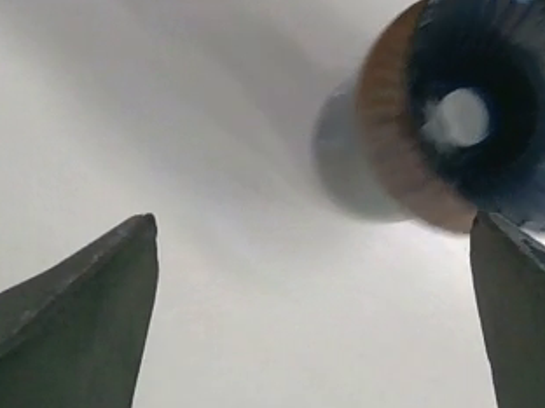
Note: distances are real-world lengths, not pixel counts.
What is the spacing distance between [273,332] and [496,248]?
274 millimetres

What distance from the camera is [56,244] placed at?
379 mm

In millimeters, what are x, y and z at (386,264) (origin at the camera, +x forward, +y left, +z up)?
(401, -67, -35)

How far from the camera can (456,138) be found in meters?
0.284

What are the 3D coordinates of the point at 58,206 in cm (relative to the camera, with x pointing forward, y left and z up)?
(37.9, 11.5, -0.1)

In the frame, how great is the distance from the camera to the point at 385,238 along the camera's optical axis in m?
0.401

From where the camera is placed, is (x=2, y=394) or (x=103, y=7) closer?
(x=2, y=394)

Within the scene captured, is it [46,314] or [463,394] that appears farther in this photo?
[463,394]

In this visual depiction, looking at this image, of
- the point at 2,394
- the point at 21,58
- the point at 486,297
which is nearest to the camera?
the point at 2,394

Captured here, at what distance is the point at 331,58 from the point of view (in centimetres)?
39.8

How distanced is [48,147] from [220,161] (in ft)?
0.307

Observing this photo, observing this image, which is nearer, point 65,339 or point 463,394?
point 65,339

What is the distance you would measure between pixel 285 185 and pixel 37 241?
138 mm

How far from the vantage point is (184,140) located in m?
0.387

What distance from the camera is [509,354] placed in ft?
0.398

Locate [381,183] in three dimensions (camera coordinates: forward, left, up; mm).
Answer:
(261, -42, 8)

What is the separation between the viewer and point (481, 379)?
0.407 meters

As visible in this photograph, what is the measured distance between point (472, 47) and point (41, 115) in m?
0.235

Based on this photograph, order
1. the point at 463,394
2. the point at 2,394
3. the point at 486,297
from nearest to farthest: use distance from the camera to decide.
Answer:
1. the point at 2,394
2. the point at 486,297
3. the point at 463,394

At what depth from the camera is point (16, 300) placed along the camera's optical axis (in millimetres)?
101

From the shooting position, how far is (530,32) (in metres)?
0.255

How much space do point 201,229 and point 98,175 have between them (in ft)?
0.209

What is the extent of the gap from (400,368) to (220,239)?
0.422 feet
